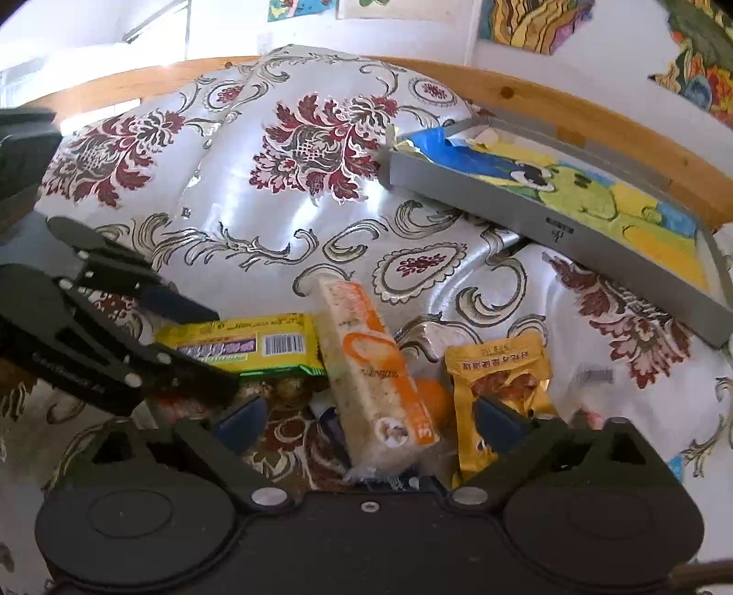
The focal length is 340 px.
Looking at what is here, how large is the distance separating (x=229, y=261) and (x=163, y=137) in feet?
0.723

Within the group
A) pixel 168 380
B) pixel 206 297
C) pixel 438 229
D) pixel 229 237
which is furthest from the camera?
pixel 438 229

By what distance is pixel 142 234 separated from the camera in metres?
0.260

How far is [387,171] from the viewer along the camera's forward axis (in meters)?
0.327

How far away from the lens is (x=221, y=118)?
1.133 ft

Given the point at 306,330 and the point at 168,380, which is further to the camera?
the point at 306,330

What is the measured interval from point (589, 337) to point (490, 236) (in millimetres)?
112

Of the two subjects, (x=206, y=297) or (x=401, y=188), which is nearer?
(x=206, y=297)

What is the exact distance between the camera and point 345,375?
165 mm

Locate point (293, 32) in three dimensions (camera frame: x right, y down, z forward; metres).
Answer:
(-0.184, -0.674, 0.593)

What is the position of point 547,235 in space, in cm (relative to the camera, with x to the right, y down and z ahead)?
(14.0, -6.4, 24.2)

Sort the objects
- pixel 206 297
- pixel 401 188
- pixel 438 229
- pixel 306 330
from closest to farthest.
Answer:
1. pixel 306 330
2. pixel 206 297
3. pixel 438 229
4. pixel 401 188

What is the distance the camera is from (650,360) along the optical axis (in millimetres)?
175

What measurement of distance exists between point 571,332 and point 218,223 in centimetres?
28.5

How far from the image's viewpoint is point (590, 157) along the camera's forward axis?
36.6 cm

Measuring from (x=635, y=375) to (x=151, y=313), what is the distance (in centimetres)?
33.4

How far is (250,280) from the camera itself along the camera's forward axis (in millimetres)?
251

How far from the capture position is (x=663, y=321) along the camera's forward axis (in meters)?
0.192

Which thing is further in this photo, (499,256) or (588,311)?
(499,256)

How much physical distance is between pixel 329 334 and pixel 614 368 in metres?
0.187

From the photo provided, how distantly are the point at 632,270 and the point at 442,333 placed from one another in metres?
0.162

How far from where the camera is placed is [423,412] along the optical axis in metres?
0.151

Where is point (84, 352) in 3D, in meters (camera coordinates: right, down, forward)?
(-0.111, 0.014, 0.098)
